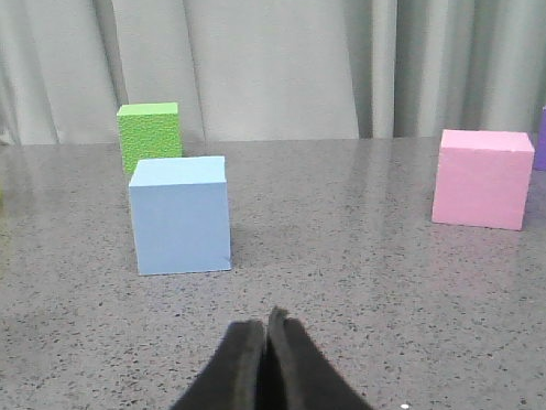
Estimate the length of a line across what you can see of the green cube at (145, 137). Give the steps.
Actual size ≈ 6.2 cm
Edges: (120, 140), (181, 134)
Size in the image = √((181 - 120)² + (140 - 134)²) = 61 px
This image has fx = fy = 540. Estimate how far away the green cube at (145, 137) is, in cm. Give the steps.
Depth = focal length · actual size / size in the image = 540 · 6.2 / 61 = 54.9 cm
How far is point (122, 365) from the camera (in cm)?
26.3
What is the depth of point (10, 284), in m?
0.343
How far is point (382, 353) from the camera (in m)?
0.266
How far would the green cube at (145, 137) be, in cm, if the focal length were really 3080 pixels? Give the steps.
Depth = focal length · actual size / size in the image = 3080 · 6.2 / 61 = 313.0 cm
